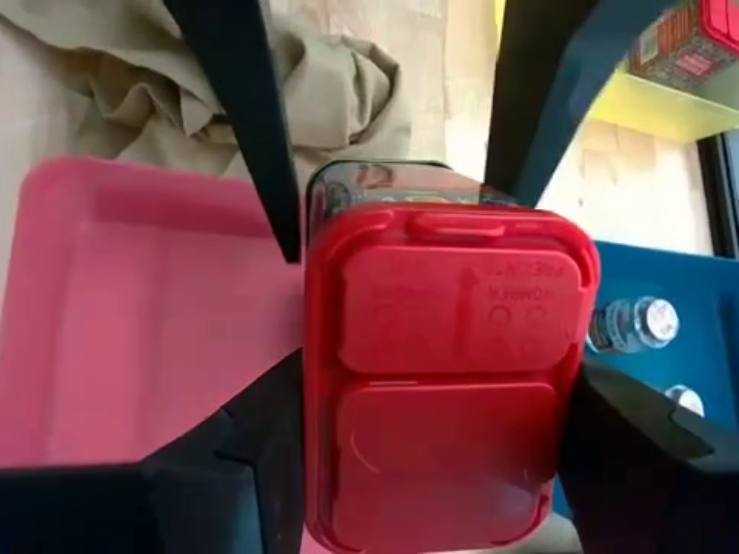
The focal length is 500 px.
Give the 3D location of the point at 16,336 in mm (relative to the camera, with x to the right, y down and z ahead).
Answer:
(-146, 25, 206)

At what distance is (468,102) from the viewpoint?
395 mm

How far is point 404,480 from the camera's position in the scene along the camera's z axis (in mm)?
82

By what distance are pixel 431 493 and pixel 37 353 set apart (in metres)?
0.229

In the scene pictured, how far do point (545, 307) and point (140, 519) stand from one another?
2.38 inches

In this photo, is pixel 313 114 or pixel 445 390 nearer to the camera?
pixel 445 390

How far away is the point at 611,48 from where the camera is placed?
4.19 inches

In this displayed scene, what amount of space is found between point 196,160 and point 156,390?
0.125m

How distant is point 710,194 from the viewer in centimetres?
48.2

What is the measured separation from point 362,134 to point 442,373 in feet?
0.826

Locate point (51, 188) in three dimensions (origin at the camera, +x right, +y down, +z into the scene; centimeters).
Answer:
(-14.2, -4.0, 22.4)

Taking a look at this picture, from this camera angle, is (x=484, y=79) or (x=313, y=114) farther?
(x=484, y=79)

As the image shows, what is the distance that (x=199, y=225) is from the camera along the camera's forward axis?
28.7 centimetres

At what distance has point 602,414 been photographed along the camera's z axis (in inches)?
3.03

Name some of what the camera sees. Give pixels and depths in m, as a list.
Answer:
- pink tray (90, 308): 0.267 m

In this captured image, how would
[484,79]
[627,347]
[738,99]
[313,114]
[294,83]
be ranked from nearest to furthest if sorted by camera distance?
[294,83]
[313,114]
[627,347]
[484,79]
[738,99]

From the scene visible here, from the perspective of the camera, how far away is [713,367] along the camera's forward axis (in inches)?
17.40

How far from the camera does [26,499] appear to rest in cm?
3.5
